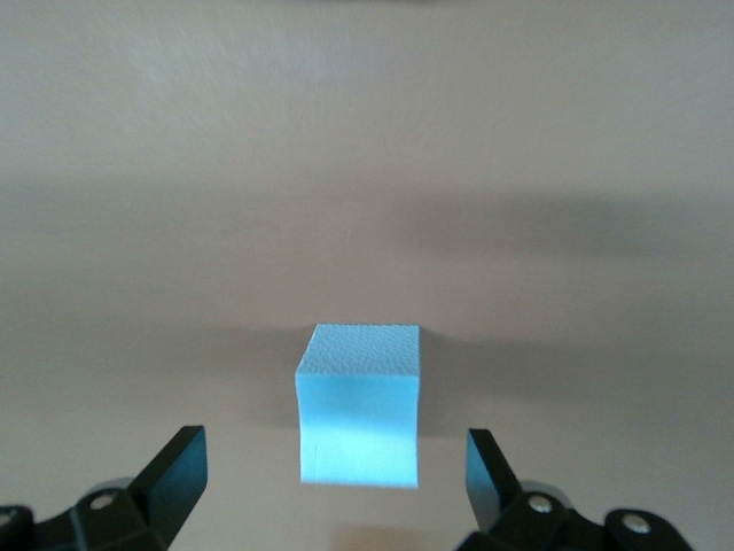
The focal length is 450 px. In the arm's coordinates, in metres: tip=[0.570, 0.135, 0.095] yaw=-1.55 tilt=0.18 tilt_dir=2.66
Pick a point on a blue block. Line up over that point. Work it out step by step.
Blue block: at (358, 375)
Where the gripper would land: (353, 383)
Error right in the picture ≈ 0.002 m
Error up in the picture ≈ 0.004 m
Picture right, in the arm's axes = (cos(yaw), sin(yaw)) = (cos(-1.55), sin(-1.55)) = (0.021, -1.000)
Picture up, in the arm's axes = (-sin(yaw), cos(yaw)) = (1.000, 0.021)
Move = error right × picture right + error up × picture up = 0.002 × (0.021, -1.000) + 0.004 × (1.000, 0.021) = (0.004, -0.002) m
Target = tip + move = (0.570, 0.135) + (0.004, -0.002) = (0.574, 0.133) m
Length of the move = √(0.004² + (-0.002)²) = 0.004 m
Lined up already (within 0.02 m)? 0.004 < 0.02, so yes
